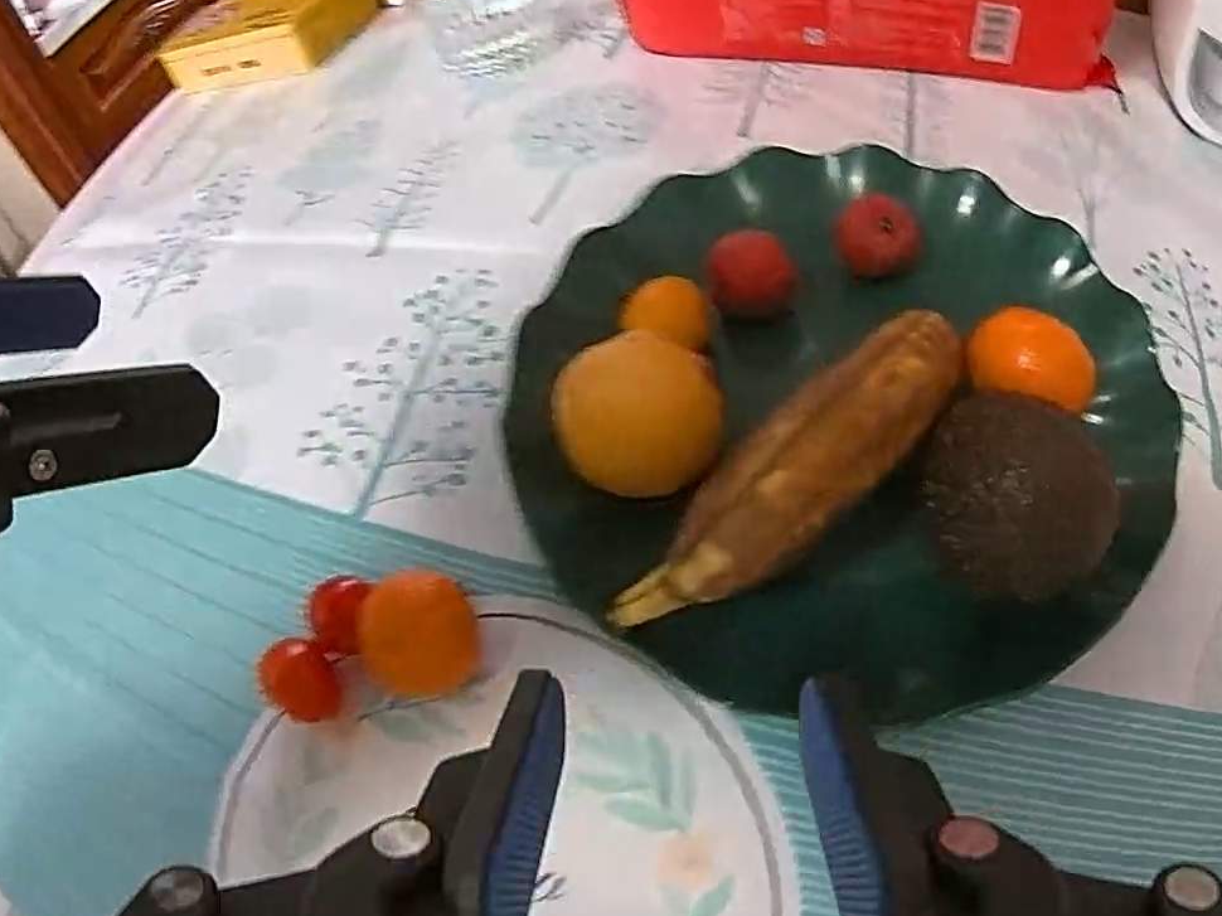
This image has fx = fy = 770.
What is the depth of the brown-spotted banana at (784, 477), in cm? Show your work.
Real size ≈ 3.1 cm
Endpoints: (747, 438), (831, 526)
Apparent size = √((831 - 747)² + (526 - 438)²) = 122 px
Distance from the camera = focal length · real size / apparent size = 770 · 3.1 / 122 = 19.6 cm
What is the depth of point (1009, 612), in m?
0.218
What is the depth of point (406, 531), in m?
0.273
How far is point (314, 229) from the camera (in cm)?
36.8
